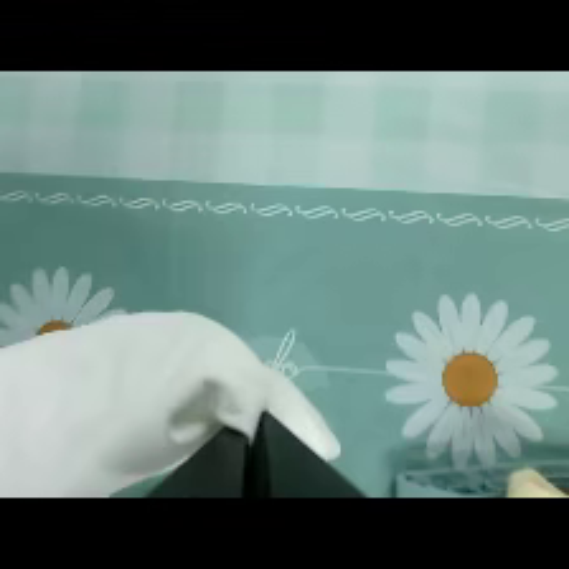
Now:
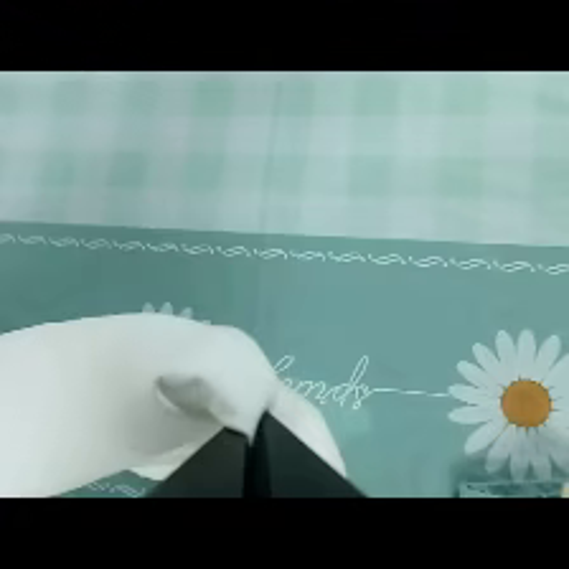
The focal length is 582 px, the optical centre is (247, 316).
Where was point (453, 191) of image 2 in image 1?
[394, 131]
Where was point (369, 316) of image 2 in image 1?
[296, 280]
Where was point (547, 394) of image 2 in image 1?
[493, 369]
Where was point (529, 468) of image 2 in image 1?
[472, 453]
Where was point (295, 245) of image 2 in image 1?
[212, 195]
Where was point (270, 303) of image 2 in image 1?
[181, 266]
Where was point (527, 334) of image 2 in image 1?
[472, 298]
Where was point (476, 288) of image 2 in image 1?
[418, 247]
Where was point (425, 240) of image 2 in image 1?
[361, 189]
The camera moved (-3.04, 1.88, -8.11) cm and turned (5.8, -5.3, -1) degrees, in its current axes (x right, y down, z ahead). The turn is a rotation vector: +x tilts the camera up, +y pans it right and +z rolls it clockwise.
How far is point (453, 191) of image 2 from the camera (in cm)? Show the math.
In image 1: (394, 131)
Lens distortion: small
With the camera's turn undone = (394, 131) rotated by (-5.8, 5.3, 1) degrees = (451, 193)
Parallax in x = 451 - 453 = -2 px, too small to triangulate
Depth by eye ~ 52.5 cm
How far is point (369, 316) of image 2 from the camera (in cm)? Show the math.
In image 1: (296, 280)
Lens distortion: small
With the camera's turn undone = (296, 280) rotated by (-5.8, 5.3, 1) degrees = (351, 340)
Parallax in y = 340 - 316 = 24 px
Pixels from centre = 340 - 316 = 24 px
Depth = (focal length * move down - pixels from centre * move ahead) / parallax = (582 * 1.88 - 24 * (-8.11)) / 24 = (1094.16 - (-194.64)) / 24 = 1288.8 / 24 = 53.7 cm
